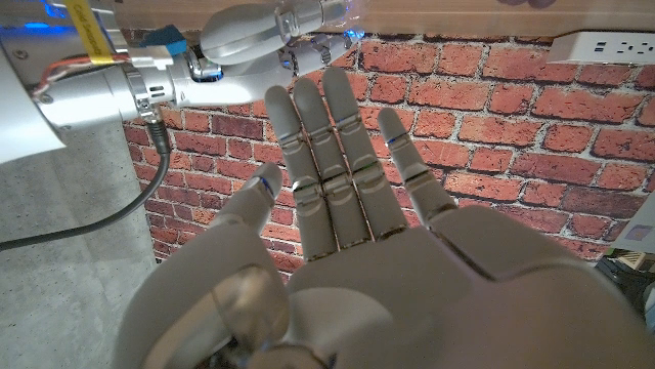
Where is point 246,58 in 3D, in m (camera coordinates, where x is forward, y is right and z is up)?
(0.172, -0.058, 0.091)

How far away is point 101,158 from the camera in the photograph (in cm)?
85.1

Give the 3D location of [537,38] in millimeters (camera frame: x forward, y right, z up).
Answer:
(498, 471, 305)

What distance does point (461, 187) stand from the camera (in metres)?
0.64

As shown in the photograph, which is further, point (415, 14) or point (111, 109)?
point (415, 14)

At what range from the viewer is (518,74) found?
527 mm

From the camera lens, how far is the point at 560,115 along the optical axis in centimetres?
53.7

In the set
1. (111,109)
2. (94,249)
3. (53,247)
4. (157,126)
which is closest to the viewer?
(111,109)

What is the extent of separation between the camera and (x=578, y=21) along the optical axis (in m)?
0.38

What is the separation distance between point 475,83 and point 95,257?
4.516 feet

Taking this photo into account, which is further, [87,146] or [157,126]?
[87,146]

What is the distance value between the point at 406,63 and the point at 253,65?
49.1 centimetres

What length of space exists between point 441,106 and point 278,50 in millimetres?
507

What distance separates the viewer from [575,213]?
0.61 m

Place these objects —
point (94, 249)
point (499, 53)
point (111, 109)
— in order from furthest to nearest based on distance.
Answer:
point (94, 249) → point (499, 53) → point (111, 109)

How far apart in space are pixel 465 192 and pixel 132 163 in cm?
124.7

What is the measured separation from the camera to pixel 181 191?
0.87 m

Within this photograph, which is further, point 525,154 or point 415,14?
point 525,154

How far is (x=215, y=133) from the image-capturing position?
740 millimetres

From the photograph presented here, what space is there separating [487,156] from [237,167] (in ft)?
2.43

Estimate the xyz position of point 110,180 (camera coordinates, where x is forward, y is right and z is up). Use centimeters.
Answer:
(89.0, -83.2, 3.4)

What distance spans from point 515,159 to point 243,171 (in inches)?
31.16

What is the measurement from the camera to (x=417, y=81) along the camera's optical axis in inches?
22.45
